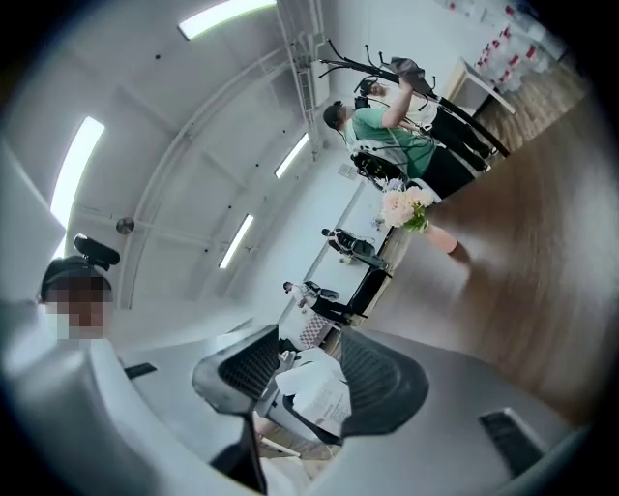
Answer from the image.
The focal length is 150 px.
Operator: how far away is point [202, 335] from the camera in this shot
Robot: 203 centimeters from the camera.
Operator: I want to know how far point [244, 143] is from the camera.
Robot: 210 centimeters from the camera.
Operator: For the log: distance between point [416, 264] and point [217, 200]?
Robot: Estimated: 293 centimeters.
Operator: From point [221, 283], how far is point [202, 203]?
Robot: Close to 220 centimeters.
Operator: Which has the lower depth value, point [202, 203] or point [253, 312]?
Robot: The nearer one is point [202, 203].
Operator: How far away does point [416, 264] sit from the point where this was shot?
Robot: The depth is 57 centimeters.
